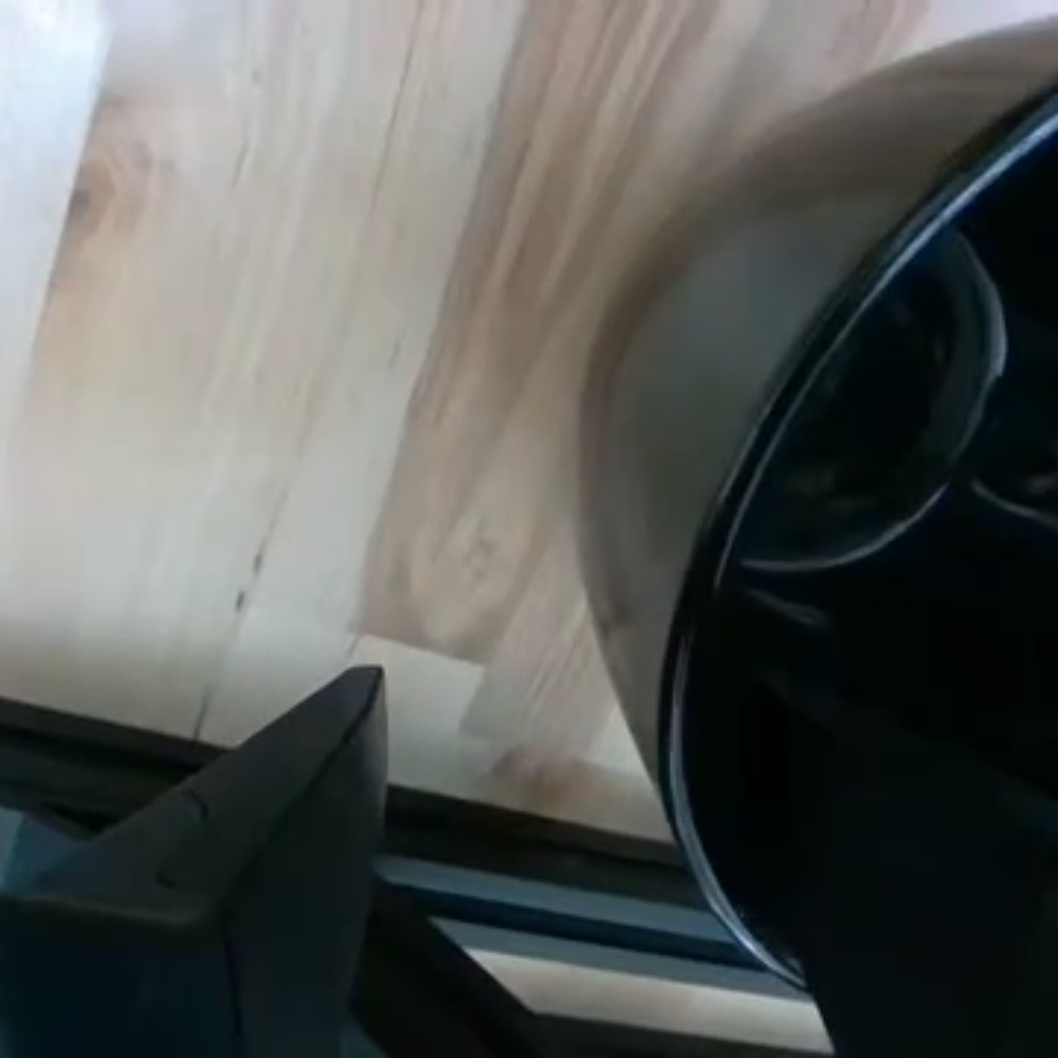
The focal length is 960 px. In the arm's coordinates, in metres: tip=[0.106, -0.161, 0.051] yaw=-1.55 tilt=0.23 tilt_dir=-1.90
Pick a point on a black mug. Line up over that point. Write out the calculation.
Black mug: at (1047, 530)
Going straight down, the gripper lands at: (446, 497)
Error right in the picture ≈ 0.104 m
Error up in the picture ≈ -0.006 m
Picture right, in the arm's axes = (cos(yaw), sin(yaw)) = (cos(-1.55), sin(-1.55)) = (0.021, -1.000)
Picture up, in the arm's axes = (-sin(yaw), cos(yaw)) = (1.000, 0.021)
Move = error right × picture right + error up × picture up = 0.104 × (0.021, -1.000) + (-0.006) × (1.000, 0.021) = (-0.004, -0.104) m
Target = tip + move = (0.106, -0.161) + (-0.004, -0.104) = (0.102, -0.265) m
Length of the move = √((-0.004)² + (-0.104)²) = 0.104 m
Lined up before the move (within 0.02 m)? 0.104 ≥ 0.02, so no
